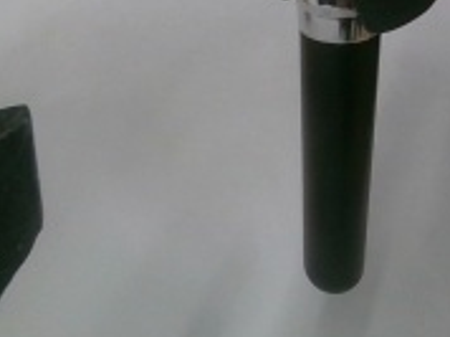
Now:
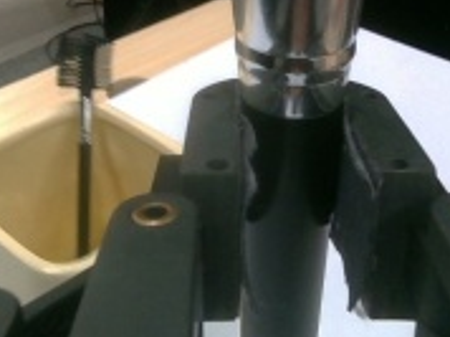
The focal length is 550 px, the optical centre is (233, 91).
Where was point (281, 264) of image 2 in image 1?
moved
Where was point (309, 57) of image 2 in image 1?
moved
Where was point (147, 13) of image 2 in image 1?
out of view
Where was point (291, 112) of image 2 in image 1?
moved
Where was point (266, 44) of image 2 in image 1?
moved
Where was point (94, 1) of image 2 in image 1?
out of view
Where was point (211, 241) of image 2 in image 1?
on the gripper
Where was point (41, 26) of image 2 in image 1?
out of view
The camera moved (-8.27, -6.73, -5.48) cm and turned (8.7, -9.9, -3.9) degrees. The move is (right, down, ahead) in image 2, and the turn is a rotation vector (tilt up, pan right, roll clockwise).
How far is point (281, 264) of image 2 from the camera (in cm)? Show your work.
Same point in image 1: it moved, so can't triangulate
Depth by eye ~ 9.7 cm
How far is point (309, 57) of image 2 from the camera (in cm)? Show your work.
Same point in image 1: it moved, so can't triangulate
Depth by eye ~ 7.5 cm
